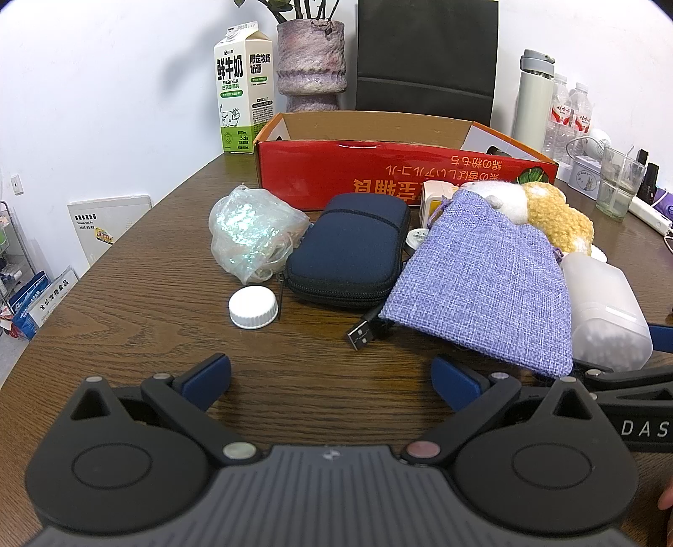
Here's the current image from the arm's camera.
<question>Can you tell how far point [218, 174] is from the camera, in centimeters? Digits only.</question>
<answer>40.8</answer>
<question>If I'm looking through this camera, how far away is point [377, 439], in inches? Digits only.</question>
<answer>5.0</answer>
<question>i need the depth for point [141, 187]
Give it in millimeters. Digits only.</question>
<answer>766</answer>
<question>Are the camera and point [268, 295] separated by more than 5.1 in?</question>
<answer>yes</answer>
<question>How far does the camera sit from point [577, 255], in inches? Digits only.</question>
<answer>7.2</answer>
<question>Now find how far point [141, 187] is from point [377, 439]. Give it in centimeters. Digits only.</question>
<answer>92.9</answer>
